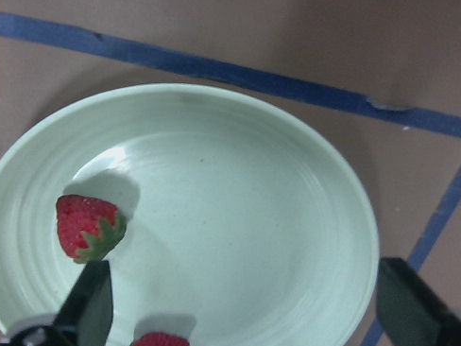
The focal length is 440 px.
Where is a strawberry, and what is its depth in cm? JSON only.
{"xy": [92, 224], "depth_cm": 19.9}
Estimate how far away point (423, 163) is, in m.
0.22
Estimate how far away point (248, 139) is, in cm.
20.0
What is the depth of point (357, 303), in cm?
22.9
